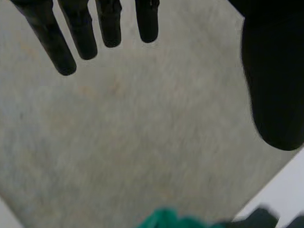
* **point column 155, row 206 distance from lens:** 20 in
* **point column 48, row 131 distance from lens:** 19 in
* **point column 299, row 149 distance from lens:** 22 in
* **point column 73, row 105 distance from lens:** 20 in
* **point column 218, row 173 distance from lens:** 21 in
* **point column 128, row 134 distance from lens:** 20 in
